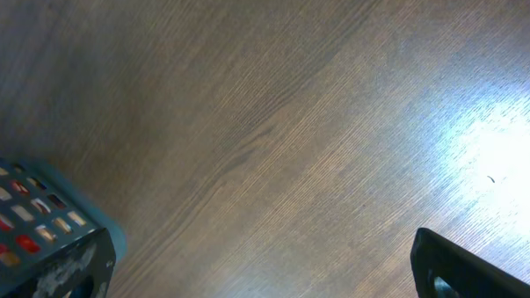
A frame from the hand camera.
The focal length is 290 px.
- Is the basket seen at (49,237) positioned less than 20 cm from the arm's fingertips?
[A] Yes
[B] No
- [B]
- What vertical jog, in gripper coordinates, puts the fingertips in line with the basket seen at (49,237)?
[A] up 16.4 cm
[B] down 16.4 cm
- [B]
